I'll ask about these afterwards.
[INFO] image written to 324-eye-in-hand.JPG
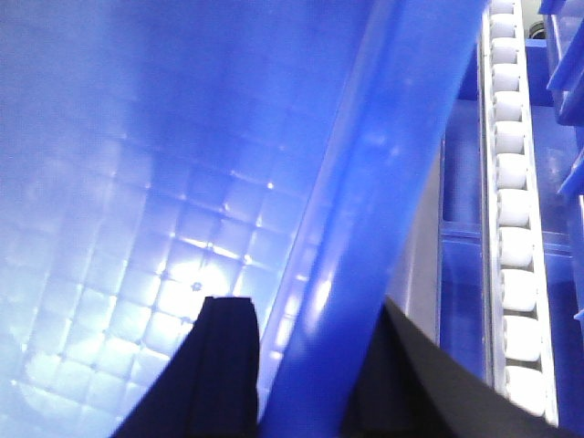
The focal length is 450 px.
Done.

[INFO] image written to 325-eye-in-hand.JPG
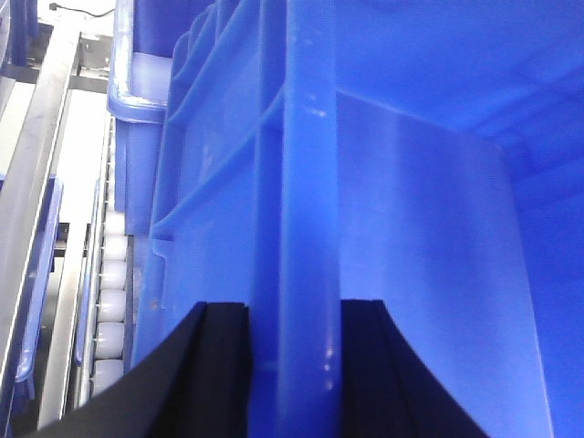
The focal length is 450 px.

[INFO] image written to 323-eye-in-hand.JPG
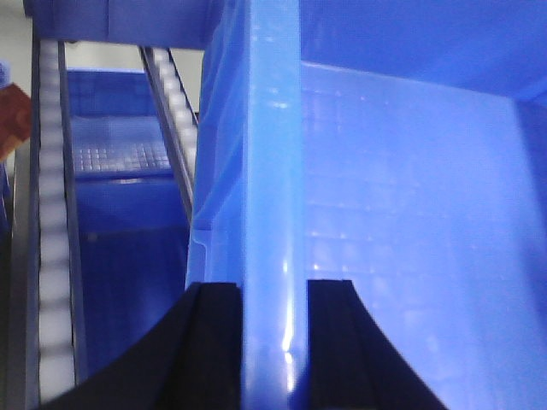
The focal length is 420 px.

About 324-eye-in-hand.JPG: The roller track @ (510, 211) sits 36.3 cm from the camera.
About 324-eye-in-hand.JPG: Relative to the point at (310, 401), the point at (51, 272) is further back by 17.6 cm.
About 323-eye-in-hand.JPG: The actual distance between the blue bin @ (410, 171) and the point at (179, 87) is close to 36.1 cm.
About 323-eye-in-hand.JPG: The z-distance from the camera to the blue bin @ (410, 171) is 31.6 cm.
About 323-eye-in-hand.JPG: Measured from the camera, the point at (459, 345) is 28.3 cm away.
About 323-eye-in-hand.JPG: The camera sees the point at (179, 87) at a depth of 56.8 cm.
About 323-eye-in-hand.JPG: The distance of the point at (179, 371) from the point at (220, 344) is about 1.2 cm.
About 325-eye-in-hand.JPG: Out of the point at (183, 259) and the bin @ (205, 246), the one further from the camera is the point at (183, 259).
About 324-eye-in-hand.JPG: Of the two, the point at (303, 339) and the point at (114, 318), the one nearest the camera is the point at (303, 339).
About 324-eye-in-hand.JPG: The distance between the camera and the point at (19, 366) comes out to 25.8 cm.
